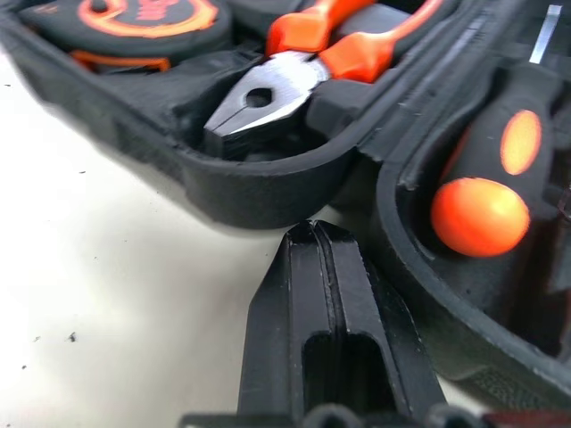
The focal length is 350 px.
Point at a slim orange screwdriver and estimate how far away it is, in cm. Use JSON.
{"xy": [496, 173], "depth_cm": 8.7}
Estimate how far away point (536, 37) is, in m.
0.140
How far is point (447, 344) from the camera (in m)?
0.067
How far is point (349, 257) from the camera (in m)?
0.076
